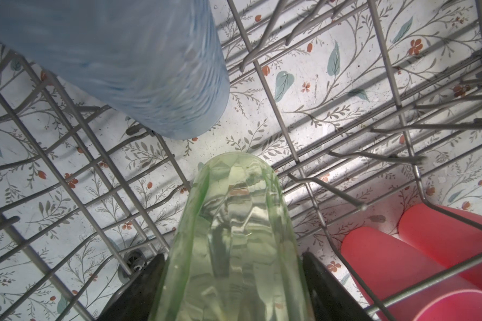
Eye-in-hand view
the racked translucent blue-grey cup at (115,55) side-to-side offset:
Left: 0.035 m
